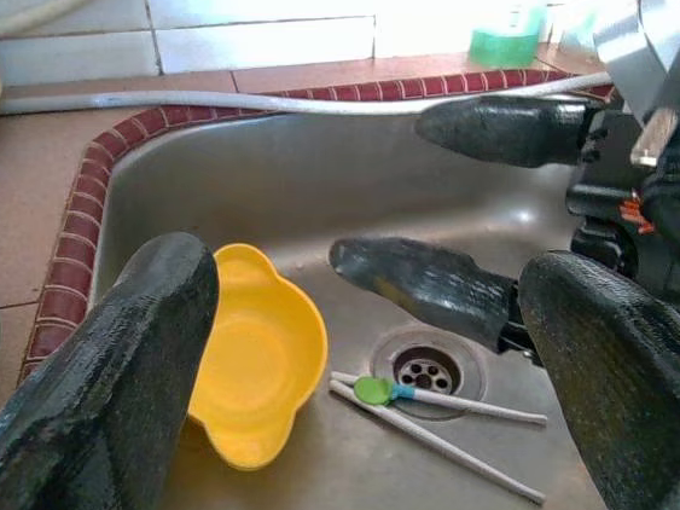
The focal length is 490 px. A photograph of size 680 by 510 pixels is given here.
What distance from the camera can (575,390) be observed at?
82 mm

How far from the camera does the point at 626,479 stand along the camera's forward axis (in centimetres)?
6.9

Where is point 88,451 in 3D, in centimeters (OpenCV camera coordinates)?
(-2.9, 2.2, 5.5)

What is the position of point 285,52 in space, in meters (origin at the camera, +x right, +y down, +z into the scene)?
(-0.050, -0.184, 0.434)

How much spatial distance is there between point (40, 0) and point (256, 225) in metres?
0.23

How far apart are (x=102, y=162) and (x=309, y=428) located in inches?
8.80

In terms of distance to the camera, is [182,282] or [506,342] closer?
[182,282]

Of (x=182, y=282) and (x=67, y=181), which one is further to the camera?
(x=67, y=181)

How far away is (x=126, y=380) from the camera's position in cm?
6.1

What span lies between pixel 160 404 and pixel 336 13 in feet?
1.42

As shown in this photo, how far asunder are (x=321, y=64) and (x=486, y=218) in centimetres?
22.1

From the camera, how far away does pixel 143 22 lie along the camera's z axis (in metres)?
0.38

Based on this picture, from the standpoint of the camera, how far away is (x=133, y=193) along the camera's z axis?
1.064 ft

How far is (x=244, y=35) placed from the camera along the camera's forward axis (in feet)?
1.36

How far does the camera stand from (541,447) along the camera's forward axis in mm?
337

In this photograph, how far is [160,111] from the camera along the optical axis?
0.35m

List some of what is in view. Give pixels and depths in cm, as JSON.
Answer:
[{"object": "yellow bowl", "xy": [257, 366], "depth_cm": 33.8}, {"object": "drain", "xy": [429, 370], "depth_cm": 39.0}]

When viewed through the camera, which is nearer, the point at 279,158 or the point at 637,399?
the point at 637,399
